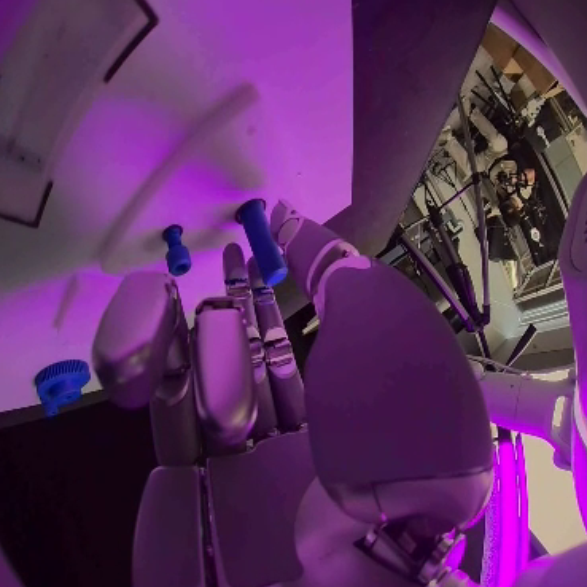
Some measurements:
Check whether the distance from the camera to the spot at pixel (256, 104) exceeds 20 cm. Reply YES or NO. NO
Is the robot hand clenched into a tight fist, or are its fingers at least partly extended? Its fingers are at least partly extended, not clenched into a tight fist.
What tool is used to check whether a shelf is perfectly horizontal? A spirit level
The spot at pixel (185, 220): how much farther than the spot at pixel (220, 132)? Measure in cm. 2.8
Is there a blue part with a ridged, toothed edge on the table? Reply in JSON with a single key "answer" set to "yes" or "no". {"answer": "yes"}
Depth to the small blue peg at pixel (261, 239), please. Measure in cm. 12.6
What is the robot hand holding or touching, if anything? Its fingertips are at a long blue peg-like part, which it seems to be touching or gripping.
